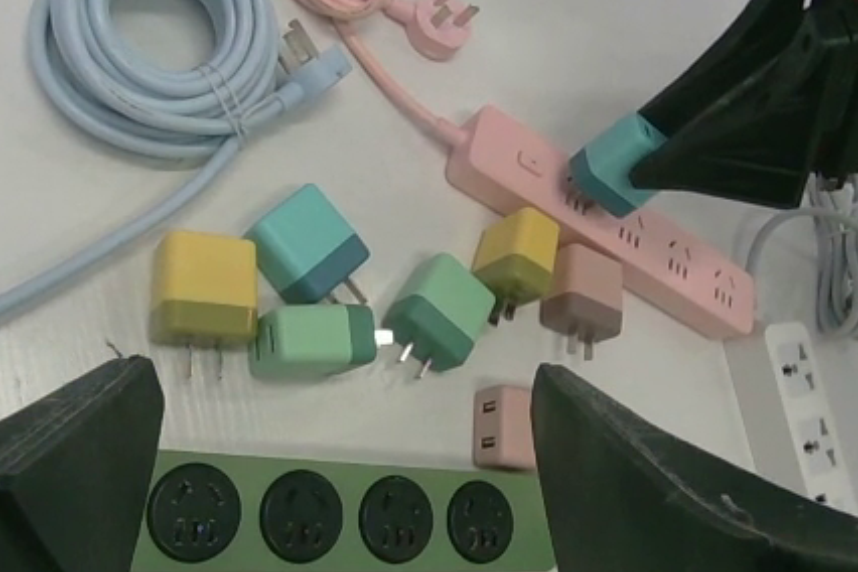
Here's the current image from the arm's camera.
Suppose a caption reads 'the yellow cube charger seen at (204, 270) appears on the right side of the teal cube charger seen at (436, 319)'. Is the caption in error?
Yes.
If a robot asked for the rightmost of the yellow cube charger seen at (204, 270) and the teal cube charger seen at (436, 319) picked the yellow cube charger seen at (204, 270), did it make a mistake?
Yes.
